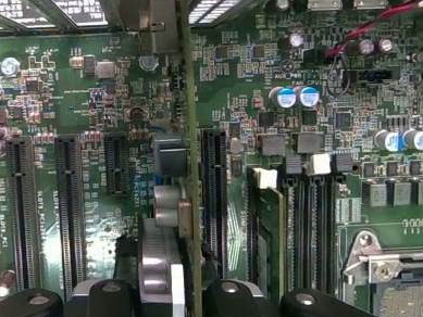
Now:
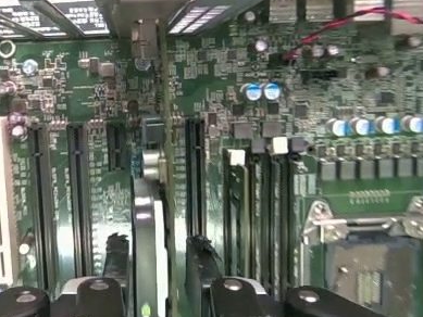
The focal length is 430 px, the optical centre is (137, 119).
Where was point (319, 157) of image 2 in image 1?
[365, 178]
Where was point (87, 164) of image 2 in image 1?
[81, 186]
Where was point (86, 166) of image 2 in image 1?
[79, 188]
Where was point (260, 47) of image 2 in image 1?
[295, 41]
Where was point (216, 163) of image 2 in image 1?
[239, 184]
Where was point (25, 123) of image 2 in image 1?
[4, 135]
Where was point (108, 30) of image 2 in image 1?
[106, 22]
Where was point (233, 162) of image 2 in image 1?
[262, 184]
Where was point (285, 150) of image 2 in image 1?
[327, 169]
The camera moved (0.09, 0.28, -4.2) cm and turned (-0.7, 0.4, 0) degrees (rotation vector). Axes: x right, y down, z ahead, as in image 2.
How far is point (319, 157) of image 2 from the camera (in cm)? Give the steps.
Match in image 1: (365, 178)
Lens distortion: small
Without the rotation = (365, 178) rotated by (0.7, -0.4, 0) degrees = (361, 172)
Parallax in x = 361 - 319 = 42 px
Pixels from centre = 361 - 137 = 224 px
Depth = (focal length * move right - pixels from centre * move ahead) / parallax = (430 * 0.09 - 224 * (-4.2)) / 42 = (38.7 - (-940.8)) / 42 = 979.5 / 42 = 23.3 cm
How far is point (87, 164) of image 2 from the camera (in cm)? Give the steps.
Match in image 1: (81, 186)
Lens distortion: small
Without the rotation = (81, 186) rotated by (0.7, -0.4, 0) degrees = (78, 181)
Parallax in y = 181 - 164 = 17 px
Pixels from centre = 181 - 119 = 62 px
Depth = (focal length * move down - pixels from centre * move ahead) / parallax = (430 * 0.28 - 62 * (-4.2)) / 17 = (120.4 - (-260.4)) / 17 = 380.8 / 17 = 22.4 cm
